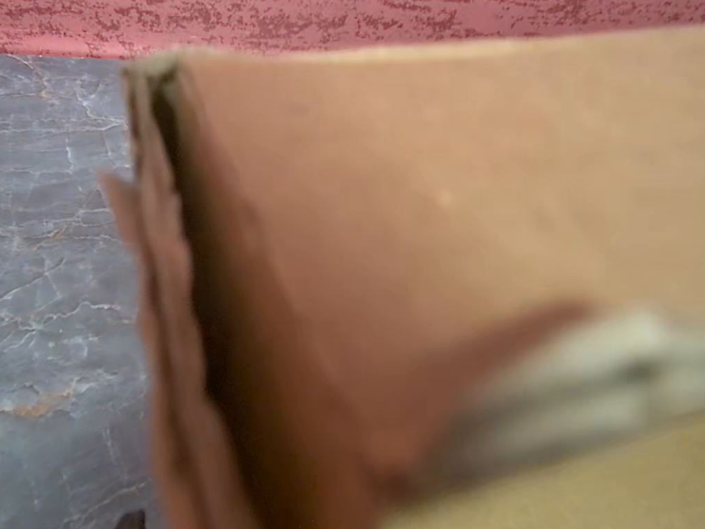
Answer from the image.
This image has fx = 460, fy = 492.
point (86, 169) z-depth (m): 0.243
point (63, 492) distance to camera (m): 0.149
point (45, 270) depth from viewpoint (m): 0.199
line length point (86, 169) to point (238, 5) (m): 0.173
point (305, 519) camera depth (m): 0.103
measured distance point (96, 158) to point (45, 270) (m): 0.082
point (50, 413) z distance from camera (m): 0.163
